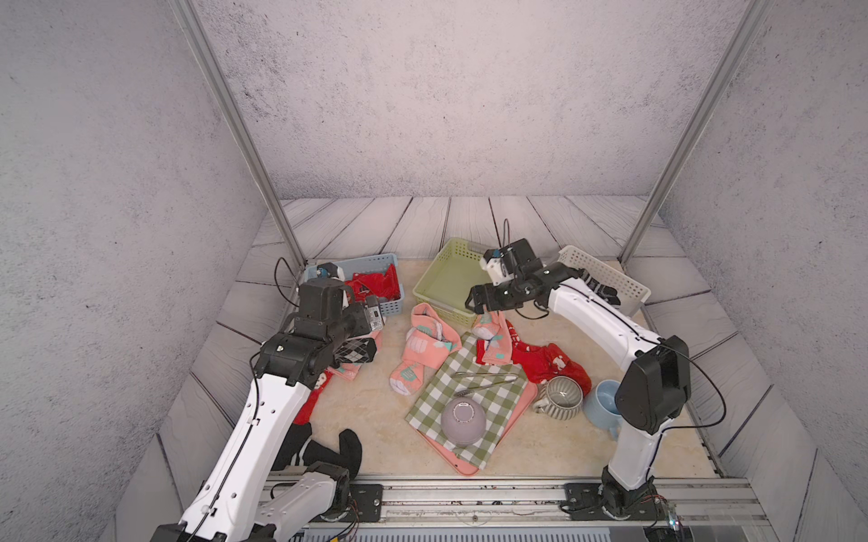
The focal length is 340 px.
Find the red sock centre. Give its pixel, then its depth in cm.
(538, 366), 91.6 cm
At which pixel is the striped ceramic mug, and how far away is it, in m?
(561, 397), 0.900 m
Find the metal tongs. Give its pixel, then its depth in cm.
(500, 378), 93.2 cm
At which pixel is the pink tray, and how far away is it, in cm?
(528, 398), 89.5 cm
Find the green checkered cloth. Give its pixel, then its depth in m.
(498, 388), 0.914 m
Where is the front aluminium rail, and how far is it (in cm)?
(726, 504), 75.2 cm
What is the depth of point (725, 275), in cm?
83.2
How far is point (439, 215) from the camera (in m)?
1.139
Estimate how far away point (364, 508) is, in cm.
73.7
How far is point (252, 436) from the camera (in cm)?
41.3
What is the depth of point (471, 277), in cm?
119.3
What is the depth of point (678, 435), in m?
0.845
